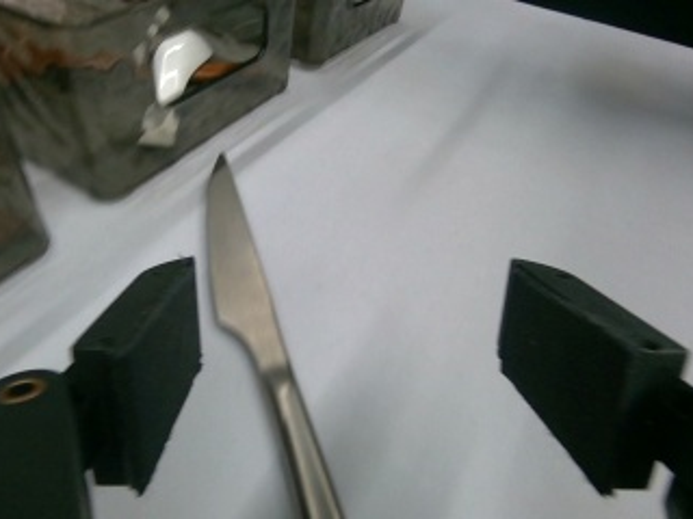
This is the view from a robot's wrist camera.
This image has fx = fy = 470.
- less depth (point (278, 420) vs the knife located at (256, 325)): Point (278, 420).
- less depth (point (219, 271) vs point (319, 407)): Point (319, 407).
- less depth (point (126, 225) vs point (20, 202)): Point (20, 202).
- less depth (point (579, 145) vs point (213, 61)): Point (213, 61).
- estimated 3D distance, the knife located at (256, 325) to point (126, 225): 76 mm.
